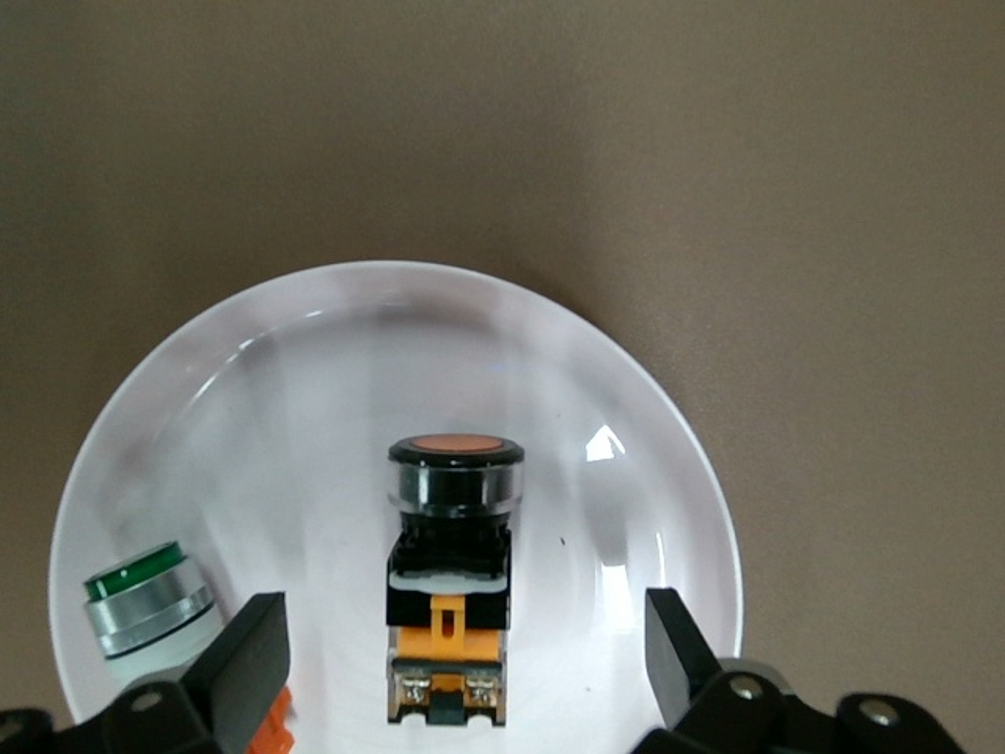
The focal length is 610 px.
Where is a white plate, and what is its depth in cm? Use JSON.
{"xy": [239, 448], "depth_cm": 17.4}
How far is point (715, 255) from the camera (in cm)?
16.9
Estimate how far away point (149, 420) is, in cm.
16.5
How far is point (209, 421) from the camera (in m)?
0.171
